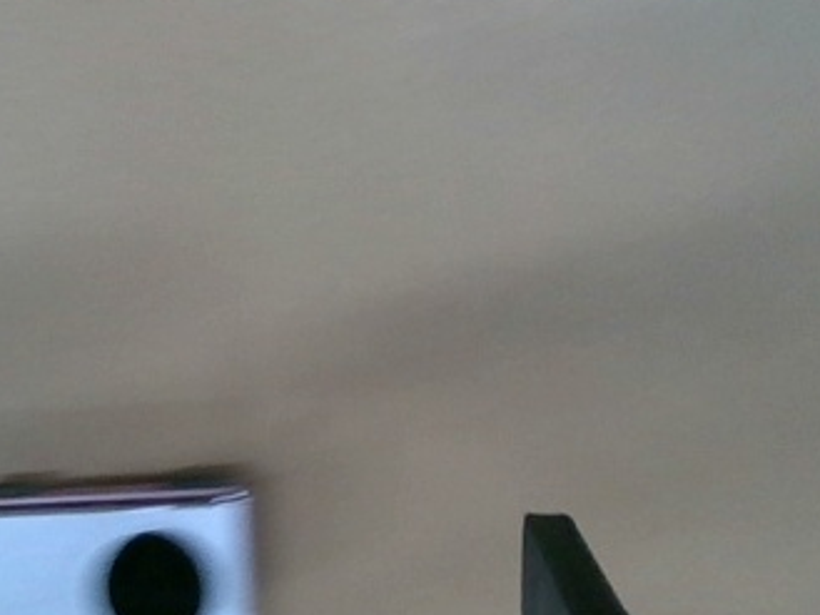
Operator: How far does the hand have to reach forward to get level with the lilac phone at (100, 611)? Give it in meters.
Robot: 0.080
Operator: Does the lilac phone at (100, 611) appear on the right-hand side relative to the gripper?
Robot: No
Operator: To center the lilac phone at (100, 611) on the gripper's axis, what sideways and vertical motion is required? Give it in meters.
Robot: left: 0.042 / down: 0.059
